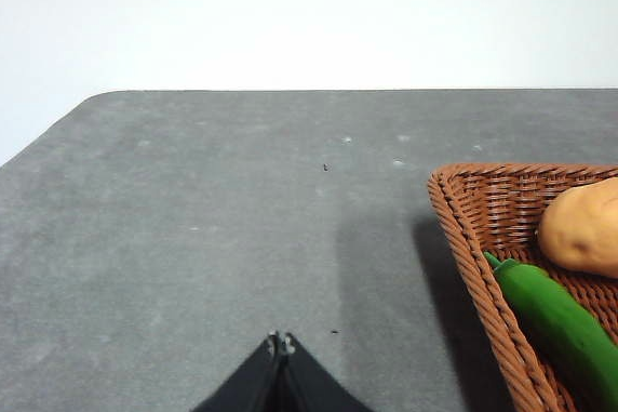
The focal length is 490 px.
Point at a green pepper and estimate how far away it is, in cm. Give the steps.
Position in the image: (566, 333)
Opposite edges: (546, 356), (596, 320)
Size in pixels = √((596 - 546)² + (356 - 320)²) = 62 px
Physical size ≈ 3.1 cm
Depth = focal length · physical size / size in pixels = 490 · 3.1 / 62 = 24.5 cm
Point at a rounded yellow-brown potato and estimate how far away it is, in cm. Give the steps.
Position in the image: (578, 228)
Opposite edges: (578, 187), (578, 269)
Size in pixels = 269 - 187 = 82 px
Physical size ≈ 5.3 cm
Depth = focal length · physical size / size in pixels = 490 · 5.3 / 82 = 31.7 cm
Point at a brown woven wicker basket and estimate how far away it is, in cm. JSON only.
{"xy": [489, 206], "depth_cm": 36.0}
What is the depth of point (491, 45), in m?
0.694
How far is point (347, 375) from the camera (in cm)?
27.6
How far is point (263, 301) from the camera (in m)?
0.330
